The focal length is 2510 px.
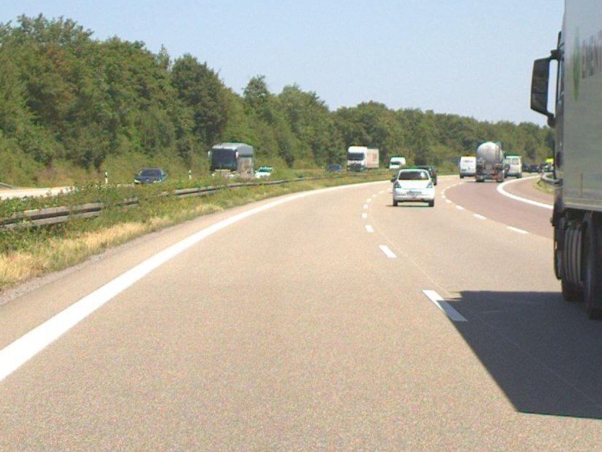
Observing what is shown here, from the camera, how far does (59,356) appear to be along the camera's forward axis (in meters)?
19.6

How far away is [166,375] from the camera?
18.1m

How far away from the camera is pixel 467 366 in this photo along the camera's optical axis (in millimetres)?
19251

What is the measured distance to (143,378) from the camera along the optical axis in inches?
702

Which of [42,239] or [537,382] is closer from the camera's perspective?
[537,382]

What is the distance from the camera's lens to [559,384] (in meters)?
17.8

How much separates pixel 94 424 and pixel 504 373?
4.62m

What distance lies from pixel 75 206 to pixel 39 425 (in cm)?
3385

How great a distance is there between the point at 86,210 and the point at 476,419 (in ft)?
117

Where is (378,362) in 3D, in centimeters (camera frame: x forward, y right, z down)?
(1946, 60, 104)

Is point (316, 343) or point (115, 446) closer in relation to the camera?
point (115, 446)

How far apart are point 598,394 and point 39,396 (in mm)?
3782

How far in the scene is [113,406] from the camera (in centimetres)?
1579

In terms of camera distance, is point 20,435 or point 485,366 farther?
point 485,366

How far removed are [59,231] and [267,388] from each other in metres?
26.4

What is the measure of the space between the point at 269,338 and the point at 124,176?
38.1 metres

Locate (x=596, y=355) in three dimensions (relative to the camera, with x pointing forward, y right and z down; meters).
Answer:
(20.48, 2.40, 1.05)

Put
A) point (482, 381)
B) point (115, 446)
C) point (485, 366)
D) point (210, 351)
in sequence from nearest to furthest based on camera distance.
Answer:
1. point (115, 446)
2. point (482, 381)
3. point (485, 366)
4. point (210, 351)

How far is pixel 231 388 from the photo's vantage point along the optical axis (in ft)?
56.3

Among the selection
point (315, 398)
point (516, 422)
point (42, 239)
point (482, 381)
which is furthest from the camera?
point (42, 239)

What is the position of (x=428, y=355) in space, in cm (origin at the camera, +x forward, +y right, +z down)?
(2016, 102, 103)

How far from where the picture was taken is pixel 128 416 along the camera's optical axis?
1507cm

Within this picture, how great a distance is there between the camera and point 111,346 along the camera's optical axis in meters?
20.6
